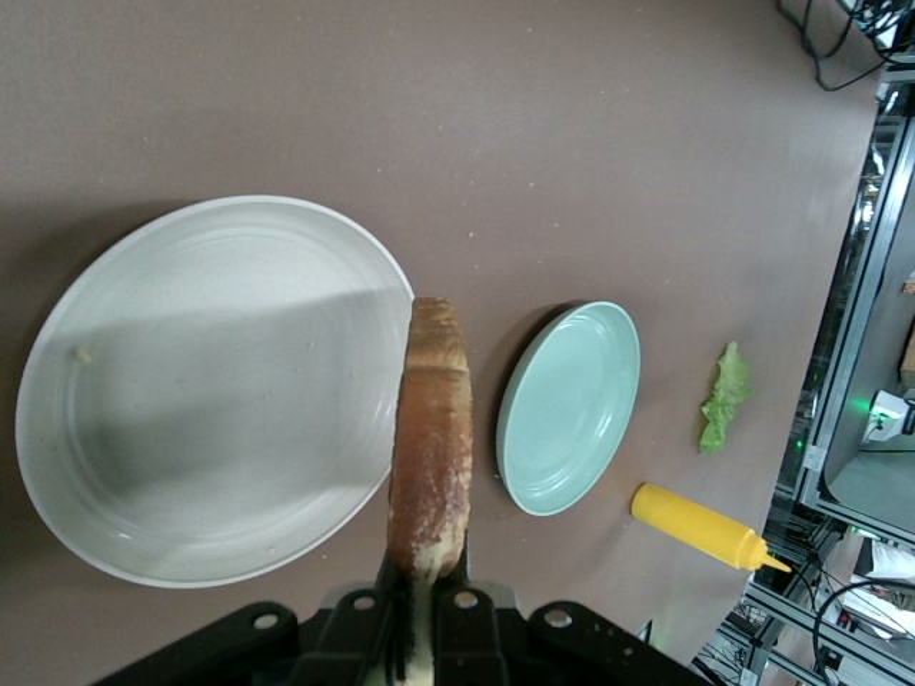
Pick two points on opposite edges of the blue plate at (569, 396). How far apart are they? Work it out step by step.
Real size ≈ 20.1 cm
Edges: (528, 511), (605, 303)
Apparent size = √((605 − 528)² + (511 − 303)²) = 222 px
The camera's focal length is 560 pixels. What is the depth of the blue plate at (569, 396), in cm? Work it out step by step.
Depth = focal length × real size ÷ apparent size = 560 × 20.1 ÷ 222 = 50.7 cm
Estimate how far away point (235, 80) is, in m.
0.26
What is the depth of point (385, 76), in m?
0.31
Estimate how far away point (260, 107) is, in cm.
26.7
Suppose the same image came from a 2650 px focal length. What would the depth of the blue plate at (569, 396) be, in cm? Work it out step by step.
Depth = focal length × real size ÷ apparent size = 2650 × 20.1 ÷ 222 = 239.9 cm
